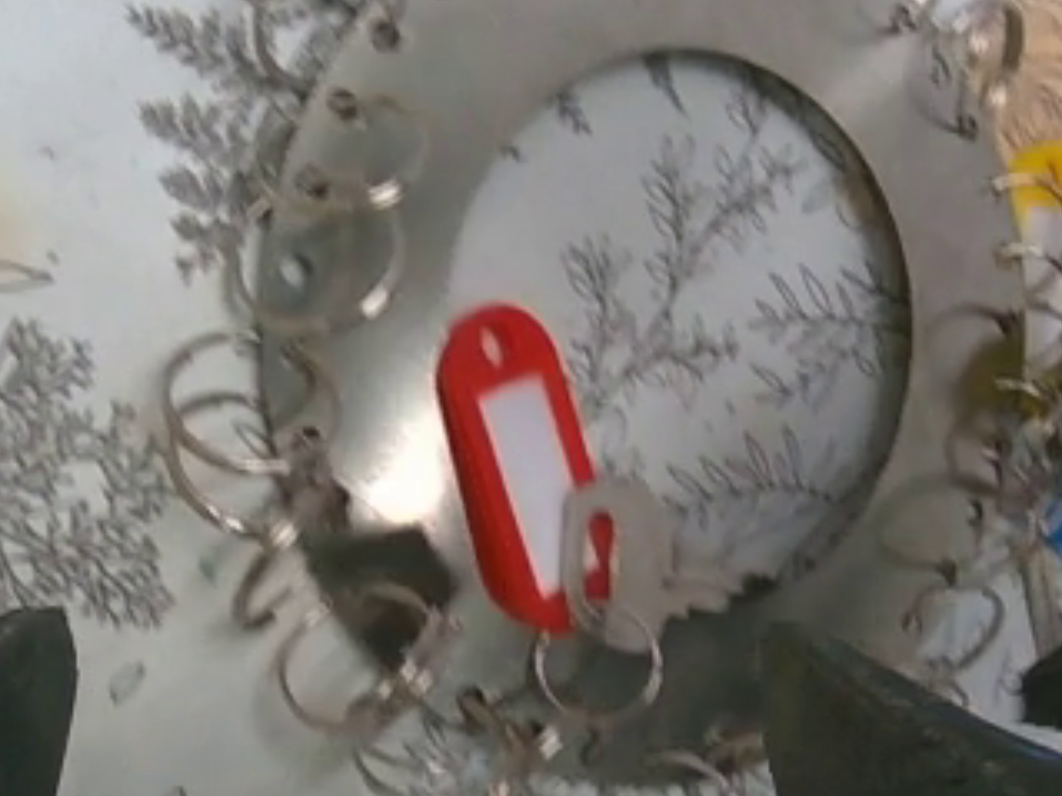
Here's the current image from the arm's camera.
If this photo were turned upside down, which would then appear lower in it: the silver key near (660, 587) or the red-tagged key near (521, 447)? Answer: the red-tagged key
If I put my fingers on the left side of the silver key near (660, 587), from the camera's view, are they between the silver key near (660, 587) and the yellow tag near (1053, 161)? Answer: no
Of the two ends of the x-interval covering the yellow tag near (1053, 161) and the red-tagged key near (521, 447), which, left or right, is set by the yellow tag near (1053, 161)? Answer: right
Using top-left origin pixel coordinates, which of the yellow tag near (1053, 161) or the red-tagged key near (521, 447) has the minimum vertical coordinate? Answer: the yellow tag
